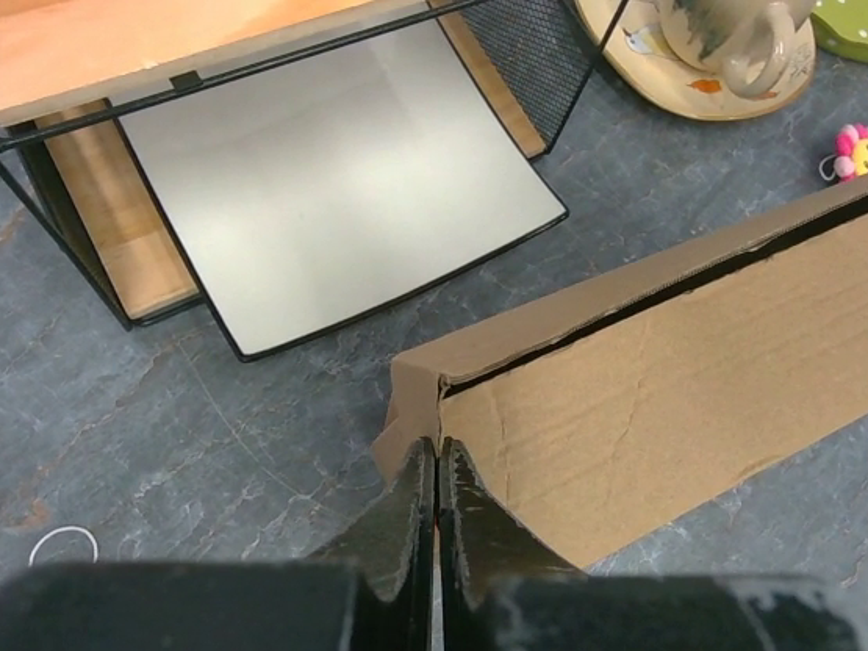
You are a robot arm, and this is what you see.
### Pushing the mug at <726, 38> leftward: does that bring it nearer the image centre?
yes

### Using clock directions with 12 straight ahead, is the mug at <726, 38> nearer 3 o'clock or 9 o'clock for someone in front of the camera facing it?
9 o'clock

